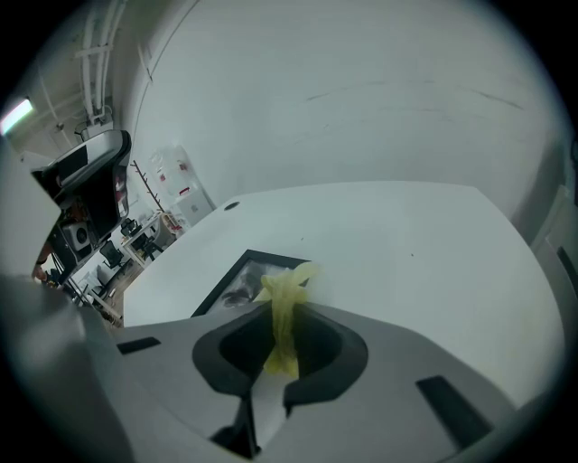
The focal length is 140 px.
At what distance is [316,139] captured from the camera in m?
0.541

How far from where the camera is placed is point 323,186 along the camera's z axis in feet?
1.284

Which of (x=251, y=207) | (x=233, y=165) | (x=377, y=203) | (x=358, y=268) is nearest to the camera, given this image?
(x=358, y=268)

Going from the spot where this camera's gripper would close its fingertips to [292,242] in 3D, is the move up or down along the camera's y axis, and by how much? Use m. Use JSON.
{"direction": "up", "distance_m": 0.034}

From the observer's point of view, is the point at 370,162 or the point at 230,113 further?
the point at 230,113

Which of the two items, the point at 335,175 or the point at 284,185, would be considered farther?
the point at 284,185

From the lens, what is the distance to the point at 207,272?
23.1 cm

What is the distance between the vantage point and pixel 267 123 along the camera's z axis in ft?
1.882

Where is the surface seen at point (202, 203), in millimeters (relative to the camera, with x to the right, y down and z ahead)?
(-819, -276, 1181)

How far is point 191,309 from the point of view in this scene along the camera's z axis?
6.62 inches

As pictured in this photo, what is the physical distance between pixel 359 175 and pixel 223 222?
23.53 inches

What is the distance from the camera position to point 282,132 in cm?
57.9

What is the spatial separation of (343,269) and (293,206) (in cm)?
21.9

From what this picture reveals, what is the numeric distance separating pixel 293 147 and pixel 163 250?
173.4 cm

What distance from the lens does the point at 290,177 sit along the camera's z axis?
722 millimetres

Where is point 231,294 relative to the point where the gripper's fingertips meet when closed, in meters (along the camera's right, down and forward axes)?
(-0.066, 0.029, 0.056)

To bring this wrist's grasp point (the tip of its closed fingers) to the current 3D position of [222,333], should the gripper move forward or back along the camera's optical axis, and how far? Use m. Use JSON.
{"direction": "back", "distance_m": 0.051}

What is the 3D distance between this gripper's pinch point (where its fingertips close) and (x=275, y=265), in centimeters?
7.8

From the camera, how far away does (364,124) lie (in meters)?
0.419

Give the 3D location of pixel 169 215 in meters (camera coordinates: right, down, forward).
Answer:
(-1.976, -0.266, 1.856)

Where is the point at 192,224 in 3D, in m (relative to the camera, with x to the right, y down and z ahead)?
(-0.883, -0.064, 1.123)

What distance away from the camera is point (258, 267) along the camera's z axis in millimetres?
190

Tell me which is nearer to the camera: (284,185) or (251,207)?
(251,207)

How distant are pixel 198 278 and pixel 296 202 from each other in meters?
0.287

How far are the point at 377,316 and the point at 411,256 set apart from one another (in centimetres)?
9.2

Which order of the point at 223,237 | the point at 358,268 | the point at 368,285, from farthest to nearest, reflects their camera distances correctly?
the point at 223,237, the point at 358,268, the point at 368,285

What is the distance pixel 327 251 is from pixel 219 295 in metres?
0.161
